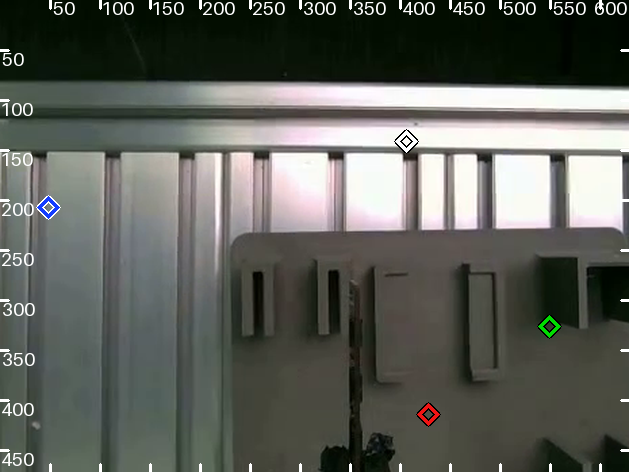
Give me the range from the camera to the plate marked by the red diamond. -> 27 centimeters
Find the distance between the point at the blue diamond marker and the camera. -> 28 centimeters
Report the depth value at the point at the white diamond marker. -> 28 centimeters
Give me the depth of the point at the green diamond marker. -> 28 centimeters
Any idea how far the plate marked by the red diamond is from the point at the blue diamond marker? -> 22 centimeters
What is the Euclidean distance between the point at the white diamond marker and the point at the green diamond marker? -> 12 centimeters
